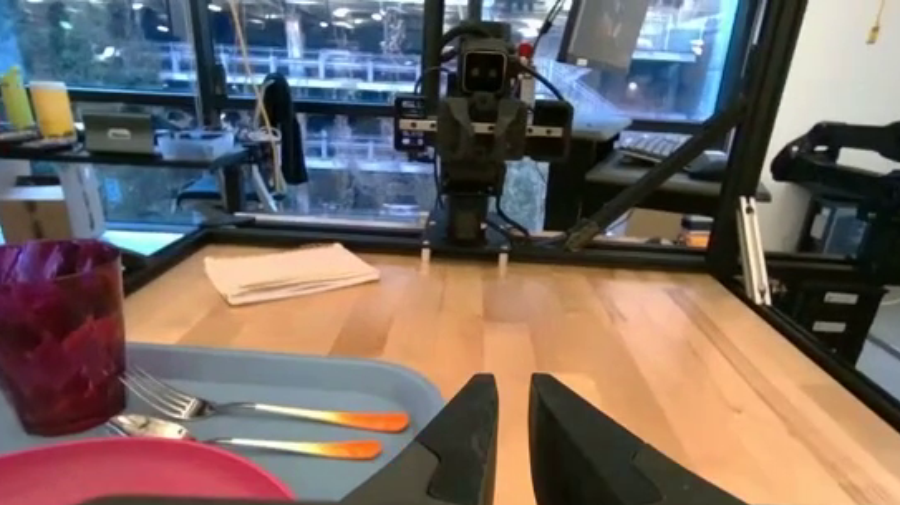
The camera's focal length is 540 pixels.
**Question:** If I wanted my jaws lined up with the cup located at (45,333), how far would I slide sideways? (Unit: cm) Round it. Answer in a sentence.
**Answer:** Compared with the fingertips, the cup located at (45,333) sits off to the side by 27 centimeters to the left.

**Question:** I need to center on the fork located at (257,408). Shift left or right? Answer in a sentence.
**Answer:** Relative to the gripper, the fork located at (257,408) is on the left.

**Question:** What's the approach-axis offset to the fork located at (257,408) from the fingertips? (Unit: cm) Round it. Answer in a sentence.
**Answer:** For the fingertips to be even with the fork located at (257,408), the arm must advance 25 centimeters.

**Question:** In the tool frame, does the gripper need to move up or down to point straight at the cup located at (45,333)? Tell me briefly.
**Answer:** It's down.

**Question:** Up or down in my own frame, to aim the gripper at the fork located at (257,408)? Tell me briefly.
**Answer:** It's down in the gripper's frame.

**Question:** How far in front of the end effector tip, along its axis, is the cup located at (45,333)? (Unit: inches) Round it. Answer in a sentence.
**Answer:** Along where the gripper points, the separation between its tips and the cup located at (45,333) is 8 inches.

